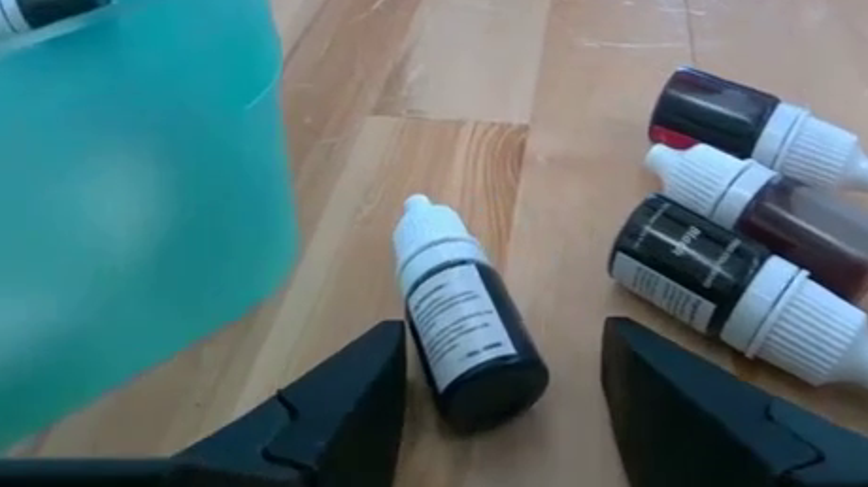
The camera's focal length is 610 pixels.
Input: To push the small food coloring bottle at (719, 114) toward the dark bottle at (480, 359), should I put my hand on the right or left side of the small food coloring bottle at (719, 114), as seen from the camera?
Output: right
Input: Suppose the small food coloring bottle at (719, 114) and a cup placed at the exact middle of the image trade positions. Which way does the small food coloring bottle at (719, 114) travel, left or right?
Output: left
